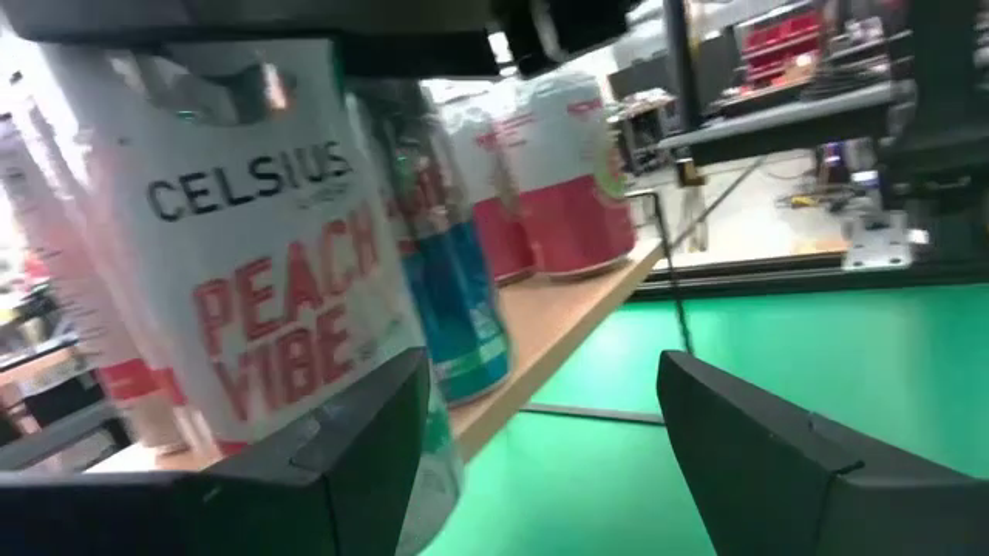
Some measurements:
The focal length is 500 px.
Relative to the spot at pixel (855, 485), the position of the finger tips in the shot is higher.
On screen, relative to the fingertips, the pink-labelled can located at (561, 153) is higher.
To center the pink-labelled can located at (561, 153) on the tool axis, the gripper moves 0.023 metres right and 0.029 metres up.
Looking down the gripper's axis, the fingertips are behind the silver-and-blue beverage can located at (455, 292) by 0.073 metres.
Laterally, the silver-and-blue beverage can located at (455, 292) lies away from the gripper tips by 0.026 metres left.
